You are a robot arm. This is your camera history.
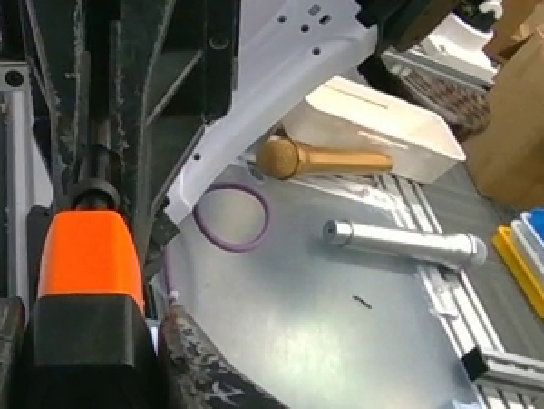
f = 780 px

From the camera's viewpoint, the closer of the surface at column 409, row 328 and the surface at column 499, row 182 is the surface at column 409, row 328.
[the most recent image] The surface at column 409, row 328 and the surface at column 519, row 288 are 87.8 inches apart.
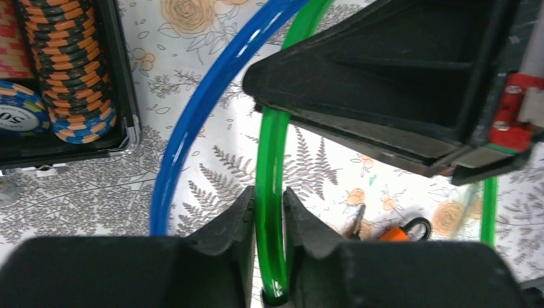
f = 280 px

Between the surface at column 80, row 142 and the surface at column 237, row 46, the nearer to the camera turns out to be the surface at column 237, row 46.
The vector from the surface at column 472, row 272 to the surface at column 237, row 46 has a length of 4.4 inches.
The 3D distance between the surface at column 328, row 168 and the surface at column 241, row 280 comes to 8.0 inches.
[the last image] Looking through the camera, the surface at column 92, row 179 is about 8.8 inches away.
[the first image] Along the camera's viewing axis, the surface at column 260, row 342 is 29.1 inches out.
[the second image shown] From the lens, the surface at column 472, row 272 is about 1.3 inches away.
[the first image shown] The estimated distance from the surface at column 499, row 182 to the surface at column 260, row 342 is 108.2 inches.
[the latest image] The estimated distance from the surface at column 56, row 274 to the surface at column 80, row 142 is 7.1 inches.
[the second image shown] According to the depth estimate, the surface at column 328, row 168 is 10.2 inches from the camera.
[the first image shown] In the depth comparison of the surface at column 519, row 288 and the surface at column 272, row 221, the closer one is the surface at column 272, row 221.
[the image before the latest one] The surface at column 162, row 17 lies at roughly 7.2 inches from the camera.
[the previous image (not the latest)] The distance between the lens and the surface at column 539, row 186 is 133.8 inches.
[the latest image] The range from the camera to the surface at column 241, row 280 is 2.6 inches.
